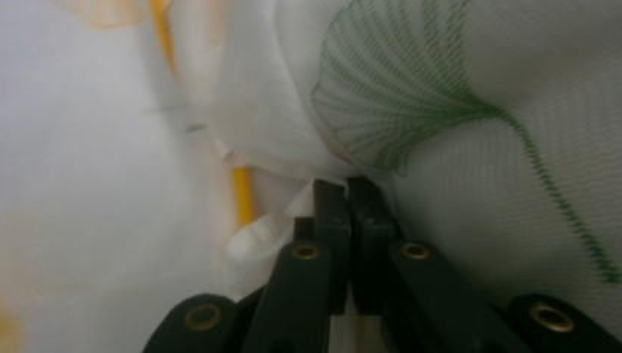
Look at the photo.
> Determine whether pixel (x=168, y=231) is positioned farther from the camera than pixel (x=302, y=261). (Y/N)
Y
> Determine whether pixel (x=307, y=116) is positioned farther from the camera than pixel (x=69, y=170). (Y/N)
N
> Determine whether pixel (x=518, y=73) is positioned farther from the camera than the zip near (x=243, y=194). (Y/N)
N
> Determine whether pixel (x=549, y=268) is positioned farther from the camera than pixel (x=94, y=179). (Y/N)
N
